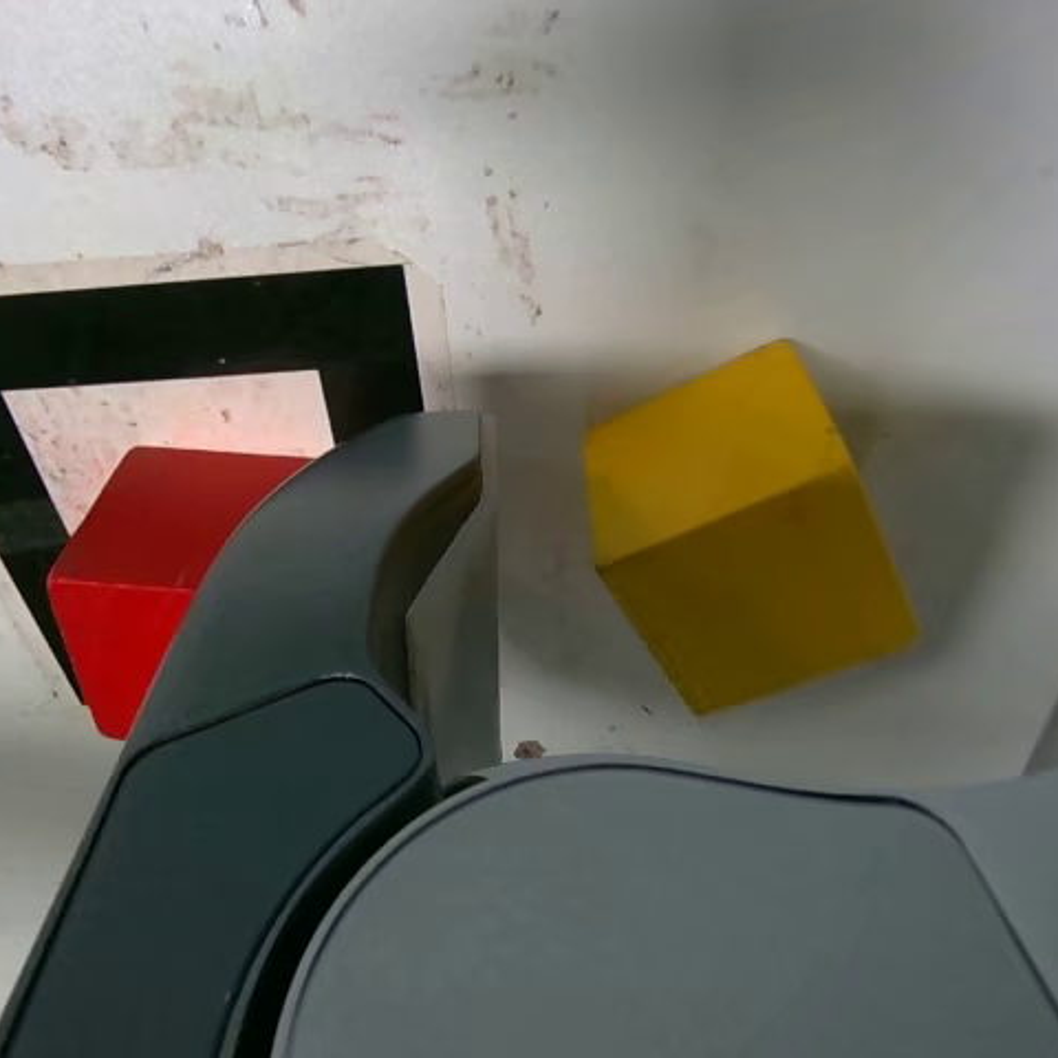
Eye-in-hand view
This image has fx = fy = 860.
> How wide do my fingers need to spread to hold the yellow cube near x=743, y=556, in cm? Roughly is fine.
About 4 centimetres across.
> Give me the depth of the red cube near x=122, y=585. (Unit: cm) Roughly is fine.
Roughly 14 centimetres from the viewpoint.
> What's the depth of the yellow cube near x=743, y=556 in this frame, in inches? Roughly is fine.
Around 5 inches.
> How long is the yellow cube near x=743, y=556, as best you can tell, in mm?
around 55 millimetres
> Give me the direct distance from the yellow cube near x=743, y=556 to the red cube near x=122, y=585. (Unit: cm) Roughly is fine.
Just about 10 centimetres.
